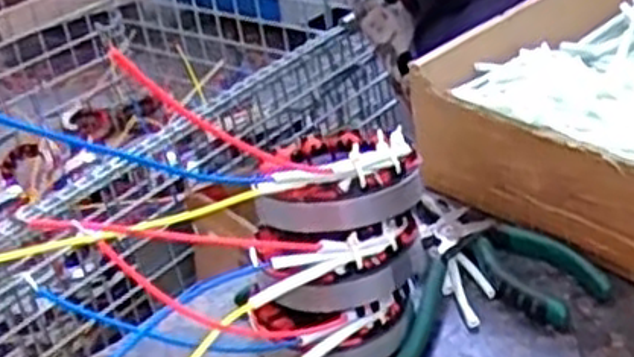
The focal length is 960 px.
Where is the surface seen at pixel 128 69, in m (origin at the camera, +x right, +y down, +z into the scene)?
(-0.348, -0.204, 1.872)

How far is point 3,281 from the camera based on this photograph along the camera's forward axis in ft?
3.610

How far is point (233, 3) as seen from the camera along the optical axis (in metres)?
1.585

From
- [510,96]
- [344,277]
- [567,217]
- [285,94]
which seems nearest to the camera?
[344,277]

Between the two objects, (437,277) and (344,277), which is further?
(437,277)

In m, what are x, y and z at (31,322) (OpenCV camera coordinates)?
(-0.311, 0.159, 1.110)

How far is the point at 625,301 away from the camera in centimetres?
52.2

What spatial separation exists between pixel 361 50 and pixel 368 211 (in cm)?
95.6

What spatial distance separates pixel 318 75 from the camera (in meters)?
1.379

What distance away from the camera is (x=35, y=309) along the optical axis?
1.123 meters

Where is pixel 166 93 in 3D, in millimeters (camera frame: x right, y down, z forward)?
(-275, -158, 1849)

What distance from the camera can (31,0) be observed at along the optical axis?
1.801 m

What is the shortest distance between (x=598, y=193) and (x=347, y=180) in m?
0.151

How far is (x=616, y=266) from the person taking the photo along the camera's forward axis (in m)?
0.542

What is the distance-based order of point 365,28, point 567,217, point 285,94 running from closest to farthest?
point 567,217, point 365,28, point 285,94

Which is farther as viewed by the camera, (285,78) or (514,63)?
(285,78)

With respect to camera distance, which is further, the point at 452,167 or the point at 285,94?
the point at 285,94

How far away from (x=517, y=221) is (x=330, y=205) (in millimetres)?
161

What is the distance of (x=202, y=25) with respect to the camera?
182.4cm

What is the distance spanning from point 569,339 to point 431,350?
2.96 inches

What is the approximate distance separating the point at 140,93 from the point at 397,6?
817 millimetres

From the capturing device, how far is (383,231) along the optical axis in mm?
478

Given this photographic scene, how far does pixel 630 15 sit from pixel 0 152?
51.02 inches
